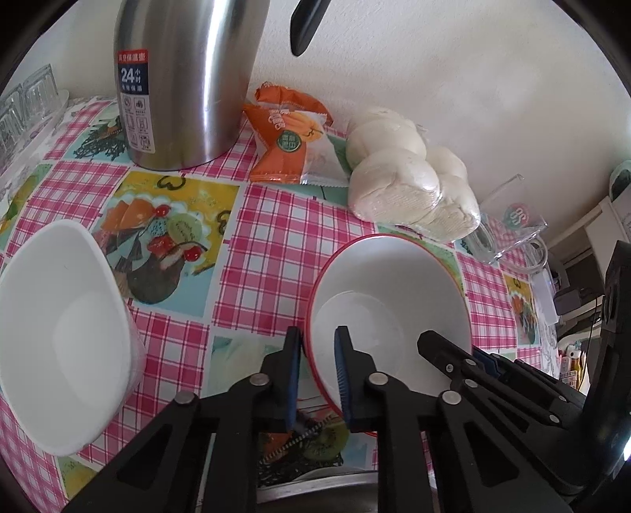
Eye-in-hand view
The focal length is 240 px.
- I need the actual distance from pixel x=370, y=115 to pixel x=270, y=154, not the on-screen one. Answer in metres.
- 0.118 m
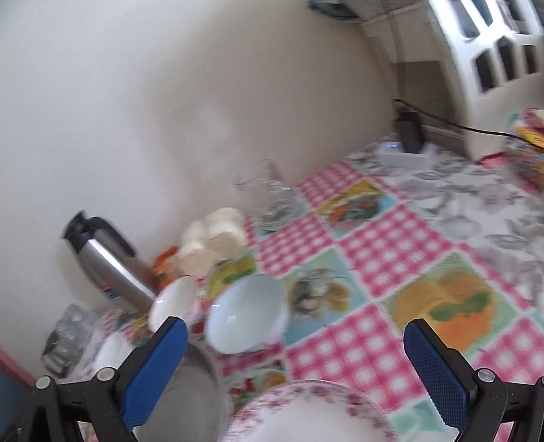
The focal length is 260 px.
- I need the actual distance from pixel x=226, y=395 to pixel x=176, y=224, not the on-screen one. Answer in metres.
- 0.506 m
